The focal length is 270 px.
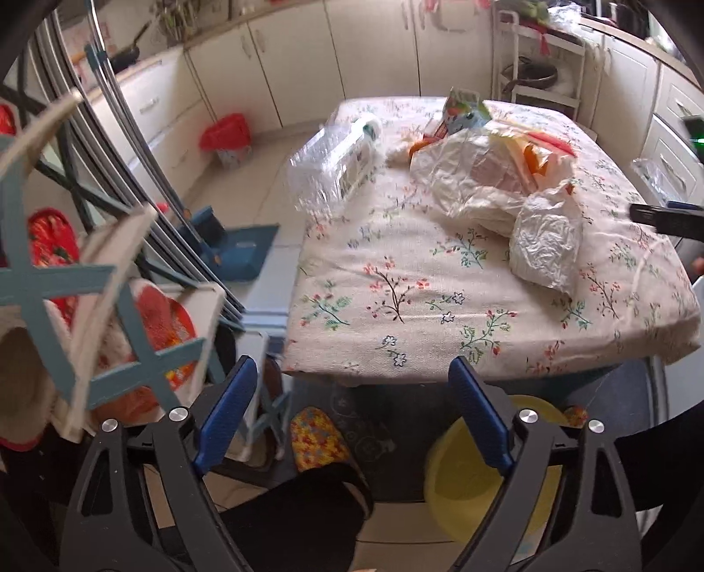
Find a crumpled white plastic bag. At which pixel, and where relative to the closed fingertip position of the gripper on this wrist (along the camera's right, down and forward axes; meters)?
(489,185), offset (0.129, -0.129, 0.085)

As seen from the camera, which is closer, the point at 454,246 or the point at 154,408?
the point at 454,246

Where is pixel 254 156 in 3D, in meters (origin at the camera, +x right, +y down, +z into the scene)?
(-0.510, -0.693, 1.262)

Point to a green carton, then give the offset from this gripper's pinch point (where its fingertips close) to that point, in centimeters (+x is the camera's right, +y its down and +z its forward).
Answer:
(462, 110), offset (13.2, -24.1, 11.9)

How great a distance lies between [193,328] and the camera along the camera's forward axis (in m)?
0.33

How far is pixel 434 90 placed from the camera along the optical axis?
99.7cm

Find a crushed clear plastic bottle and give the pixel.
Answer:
(335, 163)

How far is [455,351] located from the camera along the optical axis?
6.62 inches

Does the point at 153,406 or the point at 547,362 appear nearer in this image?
the point at 547,362

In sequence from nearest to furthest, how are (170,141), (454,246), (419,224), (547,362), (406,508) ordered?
(547,362) < (454,246) < (419,224) < (406,508) < (170,141)

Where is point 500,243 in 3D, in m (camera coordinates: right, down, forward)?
(0.133, -0.038, 0.213)

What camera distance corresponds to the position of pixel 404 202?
259mm

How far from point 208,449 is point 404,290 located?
0.17m

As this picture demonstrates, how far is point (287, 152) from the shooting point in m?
1.22

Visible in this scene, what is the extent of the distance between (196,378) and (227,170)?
128.7cm

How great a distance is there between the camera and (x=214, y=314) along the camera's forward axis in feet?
1.11

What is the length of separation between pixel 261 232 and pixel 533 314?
2.899 feet

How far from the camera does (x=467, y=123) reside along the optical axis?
0.25 metres

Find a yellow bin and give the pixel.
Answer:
(480, 475)

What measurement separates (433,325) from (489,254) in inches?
3.37

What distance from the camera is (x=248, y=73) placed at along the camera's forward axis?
960mm

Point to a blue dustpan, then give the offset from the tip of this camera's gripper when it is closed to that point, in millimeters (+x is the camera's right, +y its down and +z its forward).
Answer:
(238,251), offset (-350, -145, 662)

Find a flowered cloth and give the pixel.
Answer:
[396,282]
